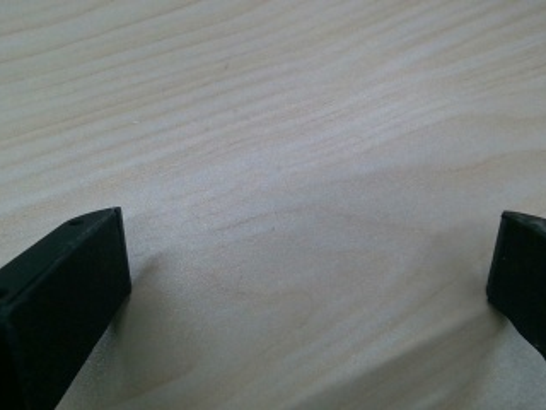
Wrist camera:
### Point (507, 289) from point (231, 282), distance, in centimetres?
6.5 cm

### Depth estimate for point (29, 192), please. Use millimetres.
111 mm

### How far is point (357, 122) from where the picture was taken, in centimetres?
12.0 cm

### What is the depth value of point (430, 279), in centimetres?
9.8 cm

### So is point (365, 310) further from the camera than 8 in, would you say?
no

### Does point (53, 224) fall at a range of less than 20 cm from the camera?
yes

